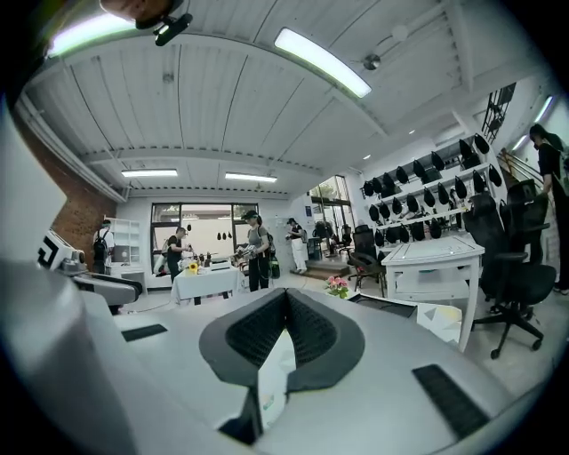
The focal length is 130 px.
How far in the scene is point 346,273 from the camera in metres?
2.959

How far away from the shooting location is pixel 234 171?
3154 mm

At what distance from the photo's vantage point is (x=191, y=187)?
11.674ft

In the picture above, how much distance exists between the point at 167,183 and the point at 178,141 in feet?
6.024

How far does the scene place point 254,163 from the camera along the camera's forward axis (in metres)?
2.713

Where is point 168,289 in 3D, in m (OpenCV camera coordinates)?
(-3.326, 1.899, 2.873)

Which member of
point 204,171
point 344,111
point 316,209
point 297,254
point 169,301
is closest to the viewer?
point 344,111

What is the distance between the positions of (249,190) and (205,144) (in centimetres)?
245.2

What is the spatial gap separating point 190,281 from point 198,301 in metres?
0.373

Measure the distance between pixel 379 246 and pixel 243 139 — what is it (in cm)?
301.4

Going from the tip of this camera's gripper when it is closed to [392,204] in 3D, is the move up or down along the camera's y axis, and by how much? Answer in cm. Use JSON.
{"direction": "up", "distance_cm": 31.9}

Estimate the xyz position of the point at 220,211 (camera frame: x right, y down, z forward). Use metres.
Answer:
(-2.157, -0.351, 4.164)

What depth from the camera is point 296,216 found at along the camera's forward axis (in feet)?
17.270

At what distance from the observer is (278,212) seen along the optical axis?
195.79 inches

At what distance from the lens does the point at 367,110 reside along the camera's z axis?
5.434 feet

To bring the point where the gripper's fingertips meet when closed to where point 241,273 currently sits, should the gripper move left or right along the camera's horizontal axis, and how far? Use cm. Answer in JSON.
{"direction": "left", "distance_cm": 49.9}

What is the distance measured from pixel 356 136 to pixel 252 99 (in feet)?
7.029

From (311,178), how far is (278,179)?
1.020m

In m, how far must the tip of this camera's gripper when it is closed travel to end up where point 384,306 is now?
0.482

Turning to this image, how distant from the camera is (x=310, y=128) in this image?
2.120 meters

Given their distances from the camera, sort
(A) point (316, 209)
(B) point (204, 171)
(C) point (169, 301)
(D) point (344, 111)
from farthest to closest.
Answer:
(A) point (316, 209) → (B) point (204, 171) → (C) point (169, 301) → (D) point (344, 111)

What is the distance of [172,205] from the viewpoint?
347.2 centimetres

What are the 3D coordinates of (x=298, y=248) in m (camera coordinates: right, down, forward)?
(0.358, 0.728, 3.735)

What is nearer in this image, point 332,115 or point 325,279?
point 332,115

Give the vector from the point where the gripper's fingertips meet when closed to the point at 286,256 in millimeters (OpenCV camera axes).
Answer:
(44, 1037, 4144)

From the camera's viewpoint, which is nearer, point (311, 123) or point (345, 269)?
point (311, 123)

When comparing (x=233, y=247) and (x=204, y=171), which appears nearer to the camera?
(x=204, y=171)
